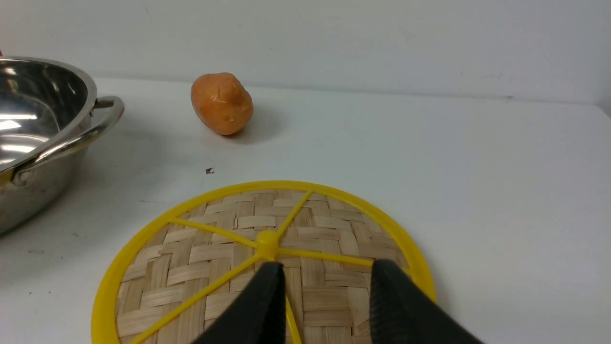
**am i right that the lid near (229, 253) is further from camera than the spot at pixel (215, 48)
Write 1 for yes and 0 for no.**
0

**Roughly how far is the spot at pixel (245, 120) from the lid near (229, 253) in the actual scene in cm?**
20.6

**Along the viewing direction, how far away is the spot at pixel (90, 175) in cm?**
42.4

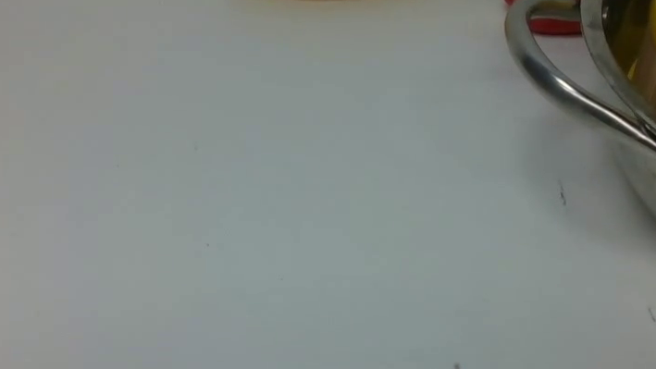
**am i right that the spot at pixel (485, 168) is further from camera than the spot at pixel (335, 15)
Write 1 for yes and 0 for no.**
0

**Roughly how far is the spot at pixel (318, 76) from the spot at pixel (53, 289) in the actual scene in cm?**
18.3

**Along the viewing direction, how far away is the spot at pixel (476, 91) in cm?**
42.7

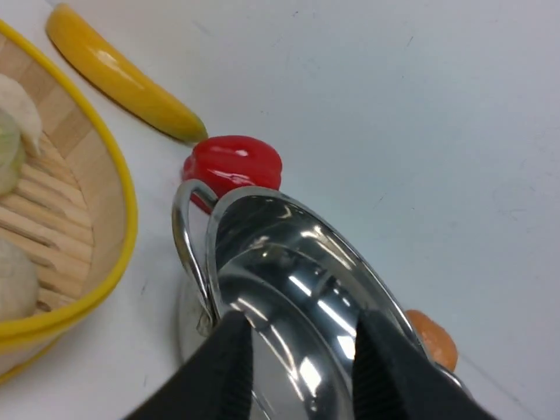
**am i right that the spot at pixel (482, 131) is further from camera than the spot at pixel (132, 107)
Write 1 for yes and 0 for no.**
1

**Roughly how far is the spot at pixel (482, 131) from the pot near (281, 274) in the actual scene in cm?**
29.4

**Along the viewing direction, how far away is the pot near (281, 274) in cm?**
48.4

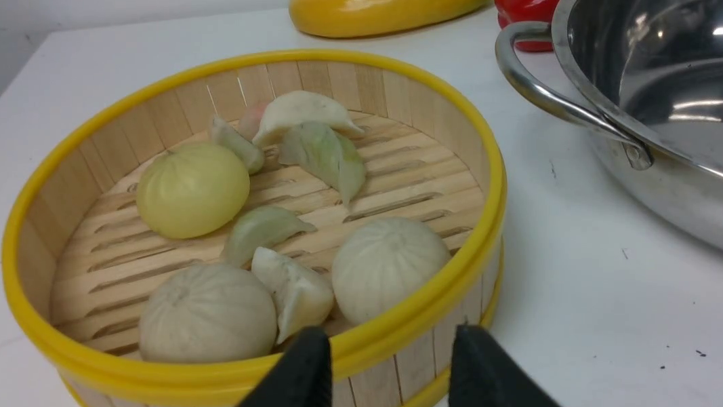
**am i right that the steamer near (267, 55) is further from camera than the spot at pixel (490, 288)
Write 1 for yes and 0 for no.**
1

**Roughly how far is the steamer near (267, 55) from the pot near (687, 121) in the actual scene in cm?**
25.7

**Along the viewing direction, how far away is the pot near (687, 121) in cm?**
37.0

